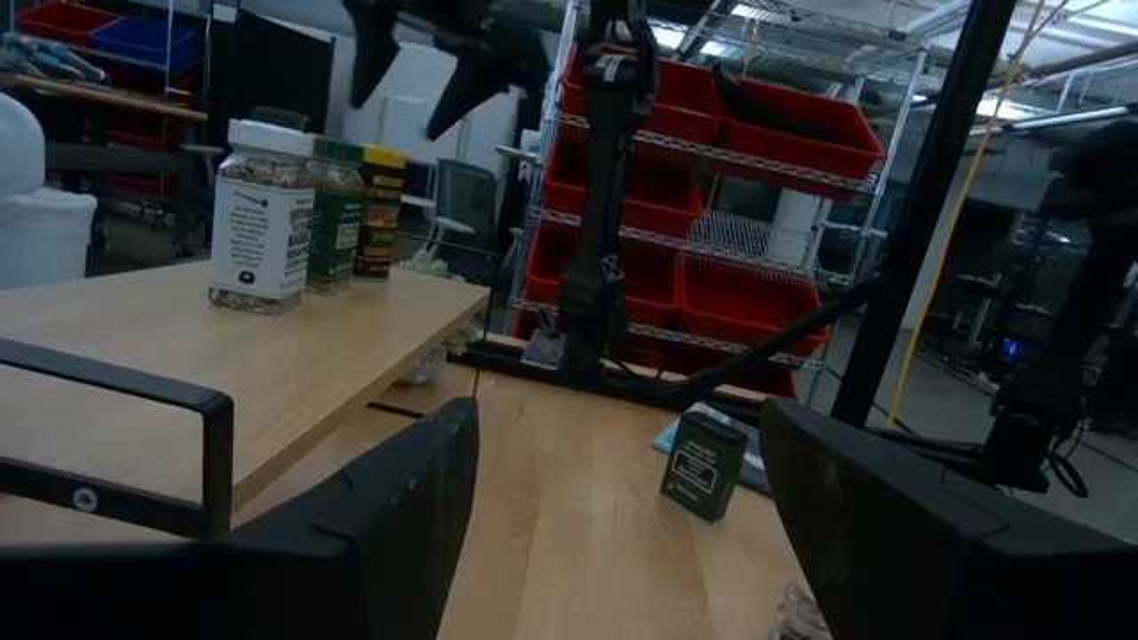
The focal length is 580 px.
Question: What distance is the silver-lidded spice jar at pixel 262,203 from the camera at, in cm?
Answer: 31.9 centimeters.

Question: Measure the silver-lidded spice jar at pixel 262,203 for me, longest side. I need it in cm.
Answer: 10.6 centimeters.

